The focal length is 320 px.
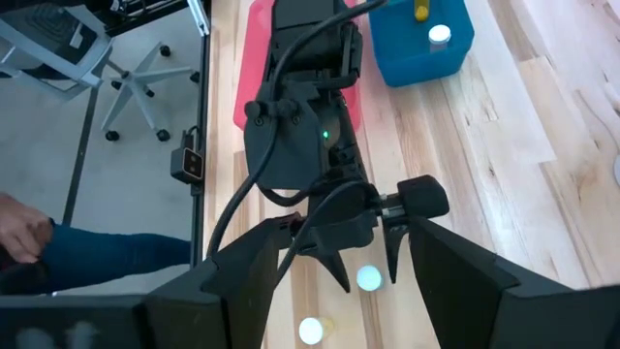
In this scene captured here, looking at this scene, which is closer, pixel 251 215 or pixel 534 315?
pixel 534 315

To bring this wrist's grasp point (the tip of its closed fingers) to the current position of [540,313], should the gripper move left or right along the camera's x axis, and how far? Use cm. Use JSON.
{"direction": "right", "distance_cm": 2.7}

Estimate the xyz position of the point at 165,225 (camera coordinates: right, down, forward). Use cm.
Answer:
(-72.7, 23.8, 156.4)

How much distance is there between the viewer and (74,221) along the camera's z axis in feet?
5.824

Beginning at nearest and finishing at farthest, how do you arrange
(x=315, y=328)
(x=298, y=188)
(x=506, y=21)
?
(x=298, y=188), (x=315, y=328), (x=506, y=21)

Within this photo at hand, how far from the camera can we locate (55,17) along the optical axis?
4.221ft

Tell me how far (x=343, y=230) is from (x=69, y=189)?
2.201 meters

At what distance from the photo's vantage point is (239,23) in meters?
0.644

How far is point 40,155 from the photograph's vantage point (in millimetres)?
2095

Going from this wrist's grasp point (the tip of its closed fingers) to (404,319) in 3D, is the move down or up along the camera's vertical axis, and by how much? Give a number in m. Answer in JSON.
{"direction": "down", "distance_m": 0.149}

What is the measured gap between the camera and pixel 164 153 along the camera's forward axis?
1739mm

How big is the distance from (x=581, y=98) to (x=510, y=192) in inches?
6.09

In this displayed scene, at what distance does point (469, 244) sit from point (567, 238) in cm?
36.4

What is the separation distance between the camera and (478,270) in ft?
0.220

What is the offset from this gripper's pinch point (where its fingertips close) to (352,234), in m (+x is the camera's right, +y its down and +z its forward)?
(0.025, 0.029, 0.157)

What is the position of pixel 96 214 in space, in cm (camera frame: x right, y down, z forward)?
(-119.7, 20.7, 173.8)

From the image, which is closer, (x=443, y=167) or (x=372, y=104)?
(x=443, y=167)

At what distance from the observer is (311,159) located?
22.0 centimetres

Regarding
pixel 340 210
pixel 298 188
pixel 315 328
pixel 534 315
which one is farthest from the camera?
pixel 315 328

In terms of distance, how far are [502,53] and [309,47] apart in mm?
340

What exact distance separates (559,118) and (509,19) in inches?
6.93

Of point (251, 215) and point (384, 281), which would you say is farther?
point (251, 215)

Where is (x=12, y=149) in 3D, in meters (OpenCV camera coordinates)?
(-2.130, -0.199, 2.217)

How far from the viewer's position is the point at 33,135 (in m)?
2.199

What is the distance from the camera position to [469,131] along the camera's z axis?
0.422 meters

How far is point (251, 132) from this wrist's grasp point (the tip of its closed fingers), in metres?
0.140

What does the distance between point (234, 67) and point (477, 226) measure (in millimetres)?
496
